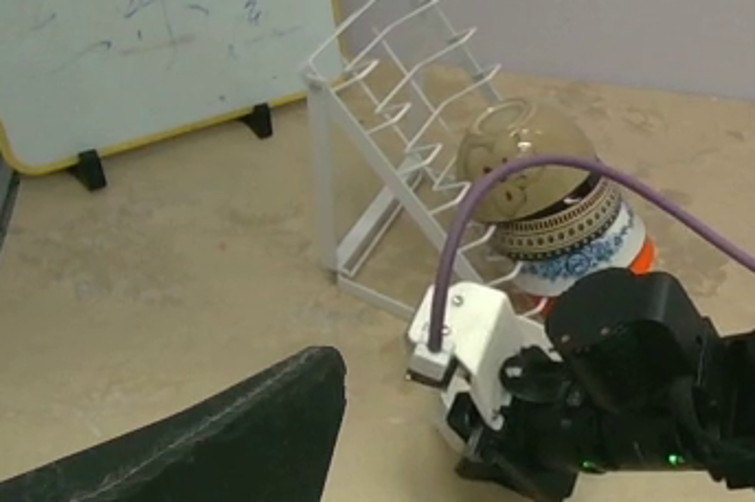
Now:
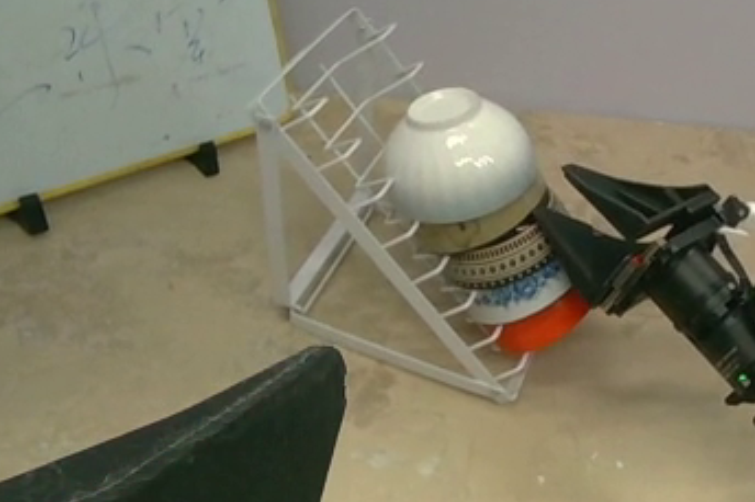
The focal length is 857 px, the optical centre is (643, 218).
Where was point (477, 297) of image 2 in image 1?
[523, 267]
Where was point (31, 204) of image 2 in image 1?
[90, 160]
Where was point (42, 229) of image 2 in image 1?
[101, 184]
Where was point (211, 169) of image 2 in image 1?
[265, 131]
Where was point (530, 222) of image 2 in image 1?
[579, 195]
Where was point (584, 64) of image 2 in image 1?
[640, 36]
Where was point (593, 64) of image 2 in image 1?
[648, 36]
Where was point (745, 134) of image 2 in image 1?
out of view
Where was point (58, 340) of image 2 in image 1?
[112, 294]
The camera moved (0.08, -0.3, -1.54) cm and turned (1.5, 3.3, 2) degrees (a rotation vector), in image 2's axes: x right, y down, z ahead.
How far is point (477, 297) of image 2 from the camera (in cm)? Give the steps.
In image 1: (523, 267)
Lens distortion: small
Corrected for the turn = (523, 267) rotated by (-1.5, -3.3, -2) degrees = (474, 295)
Disparity in x = 474 − 477 = -3 px, too small to triangulate
Depth ≈ 67.1 cm
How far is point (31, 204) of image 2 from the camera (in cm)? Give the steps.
In image 1: (90, 160)
Lens distortion: too large to triangulate
Depth ≈ 65.5 cm
